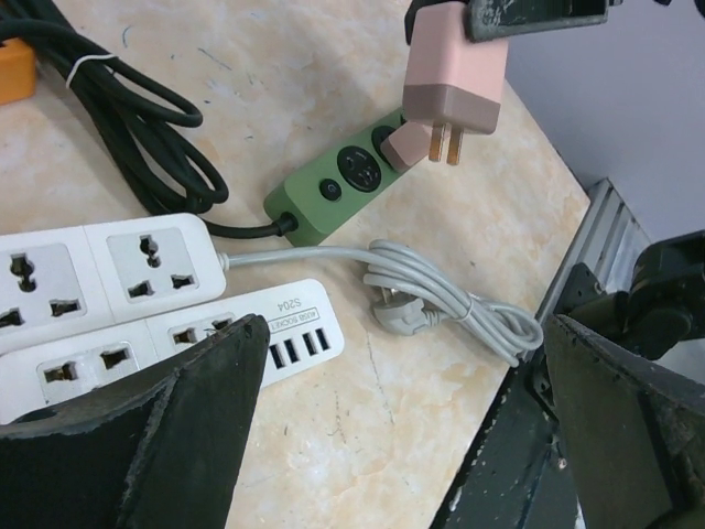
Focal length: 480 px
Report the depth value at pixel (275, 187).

33.2 cm.

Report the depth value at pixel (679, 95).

55.8 cm.

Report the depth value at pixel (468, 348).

38.1 cm.

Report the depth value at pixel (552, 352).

13.5 cm.

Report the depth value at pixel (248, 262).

29.2 cm.

